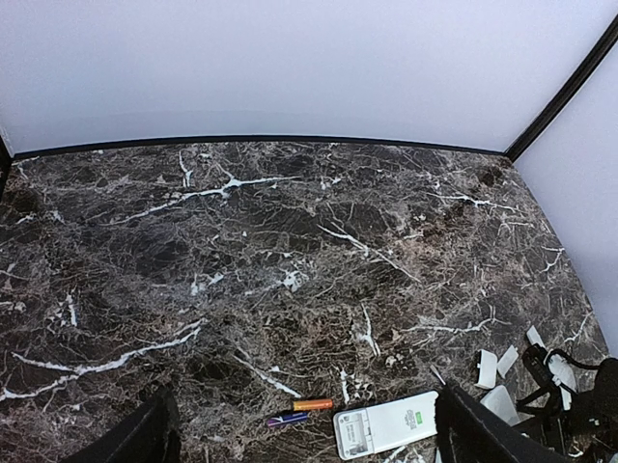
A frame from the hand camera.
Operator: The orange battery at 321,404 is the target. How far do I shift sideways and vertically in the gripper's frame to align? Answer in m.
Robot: 0.018 meters to the right; 0.210 meters down
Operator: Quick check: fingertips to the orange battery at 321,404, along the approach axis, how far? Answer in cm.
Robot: 15.6 centimeters
